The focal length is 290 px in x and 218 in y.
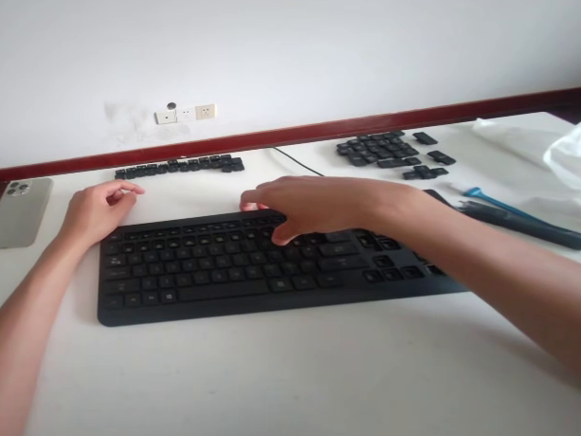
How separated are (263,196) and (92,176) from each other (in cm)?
30.5

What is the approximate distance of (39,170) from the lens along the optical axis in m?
1.24

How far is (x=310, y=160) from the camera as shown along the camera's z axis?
1.618ft

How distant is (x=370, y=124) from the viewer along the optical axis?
1691mm

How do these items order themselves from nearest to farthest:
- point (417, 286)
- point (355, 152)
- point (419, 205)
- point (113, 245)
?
point (419, 205), point (113, 245), point (417, 286), point (355, 152)

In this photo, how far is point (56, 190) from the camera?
380 millimetres

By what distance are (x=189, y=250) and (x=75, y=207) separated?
0.16m

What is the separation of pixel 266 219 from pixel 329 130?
131.6 centimetres

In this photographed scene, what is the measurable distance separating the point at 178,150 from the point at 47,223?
99.8 cm

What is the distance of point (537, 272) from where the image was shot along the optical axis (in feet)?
0.94

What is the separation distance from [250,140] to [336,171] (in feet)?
3.09

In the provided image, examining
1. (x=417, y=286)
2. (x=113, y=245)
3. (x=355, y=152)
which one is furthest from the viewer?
(x=355, y=152)

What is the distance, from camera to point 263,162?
0.47 m

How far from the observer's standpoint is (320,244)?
1.257 ft

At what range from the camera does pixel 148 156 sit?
49.69 inches

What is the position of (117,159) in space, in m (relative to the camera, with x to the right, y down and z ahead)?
(-0.835, -0.377, 1.294)

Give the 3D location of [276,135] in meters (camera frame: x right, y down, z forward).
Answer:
(-0.044, -0.491, 1.394)

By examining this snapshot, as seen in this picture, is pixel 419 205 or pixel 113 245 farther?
pixel 113 245

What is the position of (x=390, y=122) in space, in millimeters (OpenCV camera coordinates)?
(478, -638, 1725)

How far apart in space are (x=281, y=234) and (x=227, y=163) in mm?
186

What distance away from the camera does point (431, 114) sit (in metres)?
1.79

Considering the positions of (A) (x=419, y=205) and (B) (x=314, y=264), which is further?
(B) (x=314, y=264)
